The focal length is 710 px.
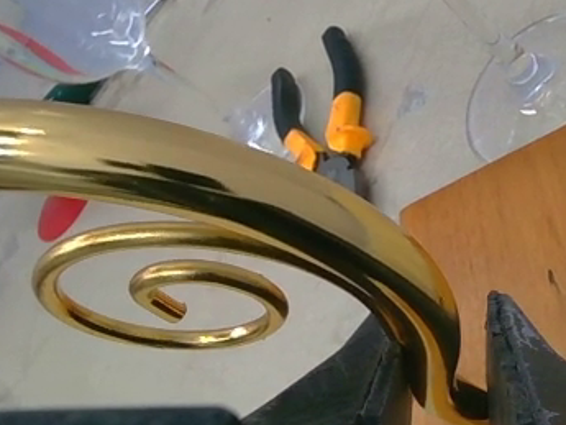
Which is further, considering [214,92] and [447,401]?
[214,92]

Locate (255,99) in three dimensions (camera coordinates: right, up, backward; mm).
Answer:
(-15, 67, -437)

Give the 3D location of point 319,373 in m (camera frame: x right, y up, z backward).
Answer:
(0.005, -0.022, -0.100)

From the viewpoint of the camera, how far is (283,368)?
31.4 cm

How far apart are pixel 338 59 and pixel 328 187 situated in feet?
0.94

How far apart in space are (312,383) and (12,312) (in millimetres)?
514

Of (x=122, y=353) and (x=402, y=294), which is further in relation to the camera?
(x=122, y=353)

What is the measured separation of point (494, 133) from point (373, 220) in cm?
19.7

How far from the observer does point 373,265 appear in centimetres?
8.9

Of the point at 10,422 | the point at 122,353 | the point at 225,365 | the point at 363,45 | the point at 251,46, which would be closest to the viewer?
the point at 10,422

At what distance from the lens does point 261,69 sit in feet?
1.48

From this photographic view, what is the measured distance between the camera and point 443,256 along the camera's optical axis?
24.0 cm

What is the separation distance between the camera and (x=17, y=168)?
0.253 ft

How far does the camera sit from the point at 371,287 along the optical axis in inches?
3.57

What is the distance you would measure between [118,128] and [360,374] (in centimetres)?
4.4

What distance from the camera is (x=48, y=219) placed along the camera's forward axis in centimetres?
59.7

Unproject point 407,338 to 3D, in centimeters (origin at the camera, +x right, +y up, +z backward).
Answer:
(1.8, -1.8, -10.1)

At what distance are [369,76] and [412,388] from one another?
0.873ft

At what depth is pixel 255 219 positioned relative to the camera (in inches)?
3.22

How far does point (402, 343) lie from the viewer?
0.338 ft

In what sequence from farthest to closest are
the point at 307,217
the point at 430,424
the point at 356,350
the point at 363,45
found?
the point at 363,45
the point at 430,424
the point at 356,350
the point at 307,217

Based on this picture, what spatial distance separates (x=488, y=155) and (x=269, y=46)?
0.22 metres

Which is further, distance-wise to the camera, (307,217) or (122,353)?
(122,353)
